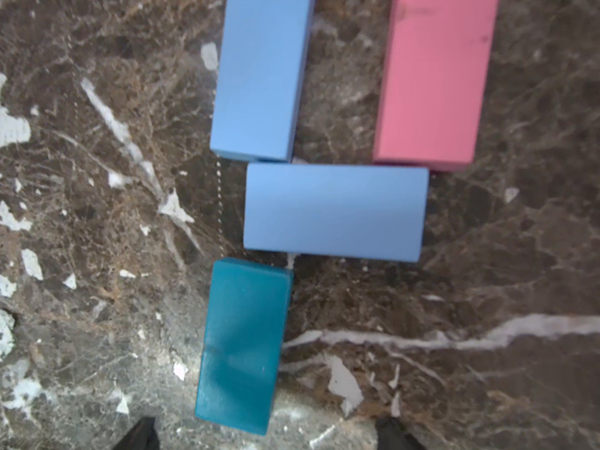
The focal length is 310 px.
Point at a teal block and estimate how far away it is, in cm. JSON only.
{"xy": [249, 297], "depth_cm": 11.2}
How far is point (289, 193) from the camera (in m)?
0.107
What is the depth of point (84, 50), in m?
0.131
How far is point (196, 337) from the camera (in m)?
0.135
